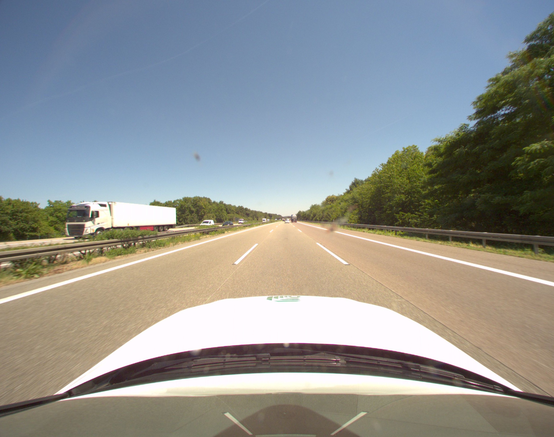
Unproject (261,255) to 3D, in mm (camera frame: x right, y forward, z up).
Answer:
(-818, 8832, -1588)

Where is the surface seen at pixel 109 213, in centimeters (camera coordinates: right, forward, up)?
(-1914, 2318, 48)

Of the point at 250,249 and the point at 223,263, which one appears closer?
the point at 223,263

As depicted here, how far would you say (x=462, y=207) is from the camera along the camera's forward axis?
49.9 ft

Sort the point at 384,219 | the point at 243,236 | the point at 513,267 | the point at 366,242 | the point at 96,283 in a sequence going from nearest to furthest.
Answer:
the point at 96,283 < the point at 513,267 < the point at 366,242 < the point at 243,236 < the point at 384,219

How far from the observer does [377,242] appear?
1275 cm

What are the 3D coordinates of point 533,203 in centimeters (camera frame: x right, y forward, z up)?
(1280, 1050, 69)

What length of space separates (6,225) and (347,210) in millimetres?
71194

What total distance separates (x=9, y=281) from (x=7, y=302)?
239cm

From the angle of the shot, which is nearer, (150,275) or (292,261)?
(150,275)

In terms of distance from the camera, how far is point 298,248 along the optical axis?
10.7 meters

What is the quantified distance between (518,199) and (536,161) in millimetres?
1924

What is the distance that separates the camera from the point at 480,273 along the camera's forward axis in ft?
17.7

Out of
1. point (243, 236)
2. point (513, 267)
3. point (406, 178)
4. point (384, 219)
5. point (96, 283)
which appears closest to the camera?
point (96, 283)

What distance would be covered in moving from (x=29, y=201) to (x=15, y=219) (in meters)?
5.65

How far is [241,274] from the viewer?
5.66m

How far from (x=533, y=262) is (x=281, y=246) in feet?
31.2

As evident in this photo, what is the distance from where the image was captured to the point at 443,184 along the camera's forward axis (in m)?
16.2

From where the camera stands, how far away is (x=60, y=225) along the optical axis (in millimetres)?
56908

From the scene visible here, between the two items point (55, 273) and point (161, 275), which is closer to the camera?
point (161, 275)

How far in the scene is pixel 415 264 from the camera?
6618 millimetres

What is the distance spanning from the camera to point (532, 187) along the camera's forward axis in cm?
1199

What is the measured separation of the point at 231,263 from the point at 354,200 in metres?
45.0
